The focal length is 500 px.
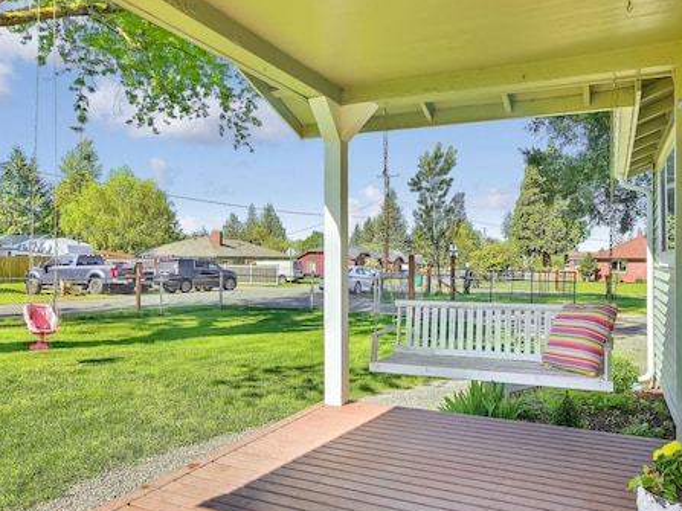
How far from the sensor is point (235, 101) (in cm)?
716

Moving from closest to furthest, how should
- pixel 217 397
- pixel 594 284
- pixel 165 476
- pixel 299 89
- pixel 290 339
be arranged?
1. pixel 165 476
2. pixel 299 89
3. pixel 217 397
4. pixel 290 339
5. pixel 594 284

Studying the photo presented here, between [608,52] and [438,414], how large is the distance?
2.64 meters

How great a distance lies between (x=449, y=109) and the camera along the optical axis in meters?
4.06

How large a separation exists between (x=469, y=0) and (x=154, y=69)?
4827 millimetres

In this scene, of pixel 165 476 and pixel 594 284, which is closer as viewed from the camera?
pixel 165 476

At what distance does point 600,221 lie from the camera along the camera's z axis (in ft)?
31.0

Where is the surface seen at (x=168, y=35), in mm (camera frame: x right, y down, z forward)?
(-1959, -2506, 5732)

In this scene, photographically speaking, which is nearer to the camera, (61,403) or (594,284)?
(61,403)

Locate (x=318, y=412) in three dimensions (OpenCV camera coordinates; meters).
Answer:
(-0.17, 1.16, 3.74)

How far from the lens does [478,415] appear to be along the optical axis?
3762mm

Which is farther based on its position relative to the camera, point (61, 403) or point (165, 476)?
point (61, 403)

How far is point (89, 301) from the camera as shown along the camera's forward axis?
4823 millimetres

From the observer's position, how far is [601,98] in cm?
363

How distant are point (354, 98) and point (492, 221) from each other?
32.3ft

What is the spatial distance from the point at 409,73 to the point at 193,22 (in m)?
1.56

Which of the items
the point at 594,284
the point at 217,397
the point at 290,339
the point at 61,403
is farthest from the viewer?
the point at 594,284

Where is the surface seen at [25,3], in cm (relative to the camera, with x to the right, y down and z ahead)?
(-285, -227, 457)

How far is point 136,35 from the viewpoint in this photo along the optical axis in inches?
218

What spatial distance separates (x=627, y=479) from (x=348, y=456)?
1474 mm

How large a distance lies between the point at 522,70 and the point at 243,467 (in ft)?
9.42

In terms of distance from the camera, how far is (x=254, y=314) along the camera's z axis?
7831 millimetres

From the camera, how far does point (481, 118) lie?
395cm
